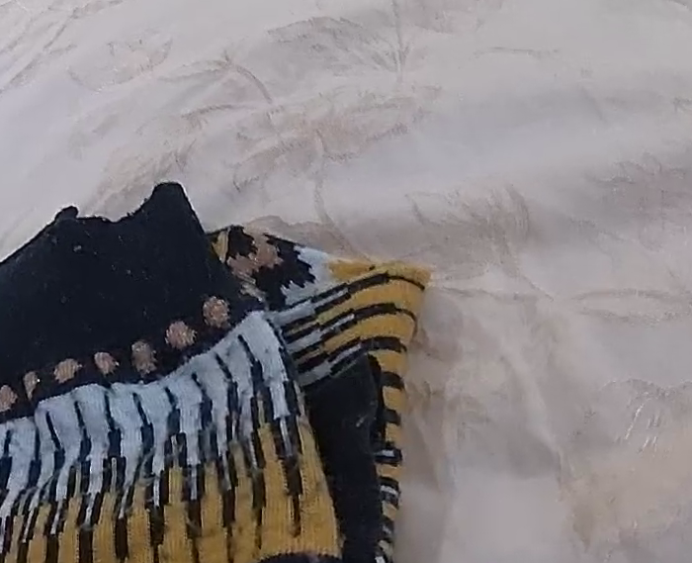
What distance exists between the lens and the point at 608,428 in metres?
0.206

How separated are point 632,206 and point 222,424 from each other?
0.561 feet

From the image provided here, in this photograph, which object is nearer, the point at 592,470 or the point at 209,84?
the point at 592,470

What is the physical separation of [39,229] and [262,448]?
0.192 meters

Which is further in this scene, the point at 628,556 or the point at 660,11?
the point at 660,11

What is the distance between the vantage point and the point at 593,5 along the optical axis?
1.214 ft

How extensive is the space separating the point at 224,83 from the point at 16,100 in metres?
0.155

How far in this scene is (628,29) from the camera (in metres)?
0.350

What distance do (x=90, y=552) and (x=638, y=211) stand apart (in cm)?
22.8

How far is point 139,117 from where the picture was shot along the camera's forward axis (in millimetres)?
379

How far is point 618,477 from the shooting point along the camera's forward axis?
0.193 m

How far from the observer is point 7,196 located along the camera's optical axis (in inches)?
14.31

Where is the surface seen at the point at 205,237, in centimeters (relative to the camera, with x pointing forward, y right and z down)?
(28.0, -5.4, -1.8)

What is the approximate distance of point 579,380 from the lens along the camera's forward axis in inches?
8.71

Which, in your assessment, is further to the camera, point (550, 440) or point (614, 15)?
point (614, 15)

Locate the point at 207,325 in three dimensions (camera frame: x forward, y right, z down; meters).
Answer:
(0.251, -0.048, 0.014)

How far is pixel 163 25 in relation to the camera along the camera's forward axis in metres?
0.446

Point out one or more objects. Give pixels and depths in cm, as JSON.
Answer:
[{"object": "cream bedspread", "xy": [638, 122], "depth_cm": 29.8}]
